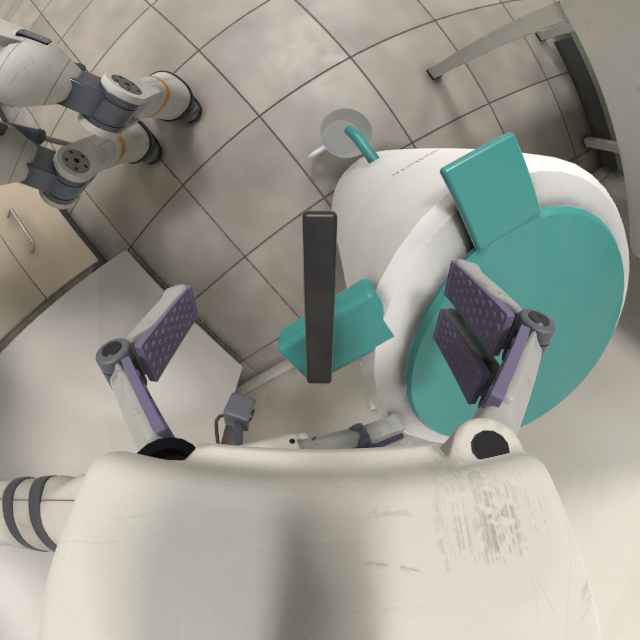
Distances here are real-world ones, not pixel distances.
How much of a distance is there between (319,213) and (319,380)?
0.113 metres

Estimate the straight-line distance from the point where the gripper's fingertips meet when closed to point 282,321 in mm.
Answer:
847

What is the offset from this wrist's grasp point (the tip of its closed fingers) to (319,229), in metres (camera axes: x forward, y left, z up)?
(0.008, 0.000, 0.036)

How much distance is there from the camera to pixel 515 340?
0.219ft

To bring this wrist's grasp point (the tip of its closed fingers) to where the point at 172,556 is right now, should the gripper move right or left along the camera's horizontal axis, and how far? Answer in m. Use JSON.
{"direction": "left", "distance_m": 0.018}

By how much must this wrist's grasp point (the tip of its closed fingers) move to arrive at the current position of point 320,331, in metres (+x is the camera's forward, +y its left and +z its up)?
(0.042, -0.001, -0.016)

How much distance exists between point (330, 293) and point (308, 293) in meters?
0.012

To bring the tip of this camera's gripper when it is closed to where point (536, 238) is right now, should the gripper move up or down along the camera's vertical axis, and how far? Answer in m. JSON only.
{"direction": "up", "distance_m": 0.047}

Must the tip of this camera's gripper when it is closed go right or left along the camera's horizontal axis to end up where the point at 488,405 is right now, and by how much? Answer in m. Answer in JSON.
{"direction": "right", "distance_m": 0.038}

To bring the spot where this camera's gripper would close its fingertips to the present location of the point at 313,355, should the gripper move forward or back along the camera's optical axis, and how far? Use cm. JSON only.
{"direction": "forward", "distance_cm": 5.2}

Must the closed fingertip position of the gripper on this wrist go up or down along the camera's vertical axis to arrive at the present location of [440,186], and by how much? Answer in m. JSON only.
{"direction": "up", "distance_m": 0.088}

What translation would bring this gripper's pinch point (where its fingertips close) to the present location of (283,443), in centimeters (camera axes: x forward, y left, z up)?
(5.1, 2.4, -9.4)

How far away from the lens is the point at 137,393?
67 mm

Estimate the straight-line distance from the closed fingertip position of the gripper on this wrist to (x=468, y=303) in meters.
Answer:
0.066

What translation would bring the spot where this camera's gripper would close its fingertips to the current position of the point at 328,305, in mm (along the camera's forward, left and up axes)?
(32, -6, -1)

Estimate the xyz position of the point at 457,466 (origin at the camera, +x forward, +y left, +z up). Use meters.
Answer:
(0.037, -0.021, -0.023)

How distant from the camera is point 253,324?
974mm

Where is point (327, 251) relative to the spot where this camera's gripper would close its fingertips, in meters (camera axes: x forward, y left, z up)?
(0.015, -0.005, 0.026)

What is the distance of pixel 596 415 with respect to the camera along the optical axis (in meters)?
0.288

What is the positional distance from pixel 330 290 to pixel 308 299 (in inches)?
0.54
